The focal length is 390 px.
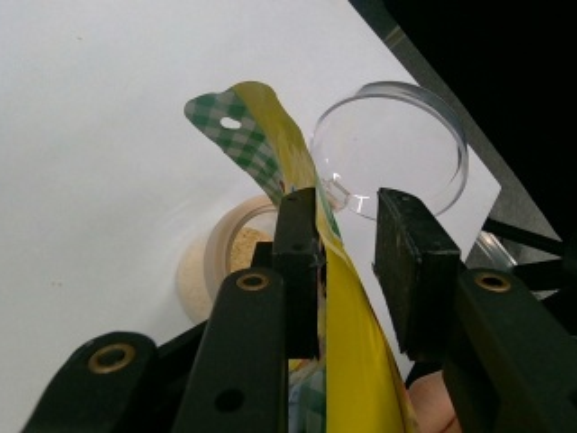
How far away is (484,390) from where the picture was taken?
0.068 meters

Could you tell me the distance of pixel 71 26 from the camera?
28.8 centimetres

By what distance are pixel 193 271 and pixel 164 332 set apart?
0.045 m

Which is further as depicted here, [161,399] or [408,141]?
[408,141]

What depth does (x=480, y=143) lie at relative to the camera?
1412mm

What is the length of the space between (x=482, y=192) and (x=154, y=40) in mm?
380

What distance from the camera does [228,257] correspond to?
20.3 centimetres

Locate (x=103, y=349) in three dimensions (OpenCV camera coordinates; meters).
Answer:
(-0.029, 0.021, 0.062)

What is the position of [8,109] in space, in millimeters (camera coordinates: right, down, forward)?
(-179, -69, 258)

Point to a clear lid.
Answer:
(399, 139)

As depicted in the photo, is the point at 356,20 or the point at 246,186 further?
the point at 356,20

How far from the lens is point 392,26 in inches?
48.04

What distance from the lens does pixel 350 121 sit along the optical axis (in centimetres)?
19.2

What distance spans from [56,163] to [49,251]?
0.192 ft

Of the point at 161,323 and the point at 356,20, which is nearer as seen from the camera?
the point at 161,323

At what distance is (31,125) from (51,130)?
1.1 cm

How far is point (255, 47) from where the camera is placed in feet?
1.171

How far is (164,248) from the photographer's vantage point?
0.280 metres
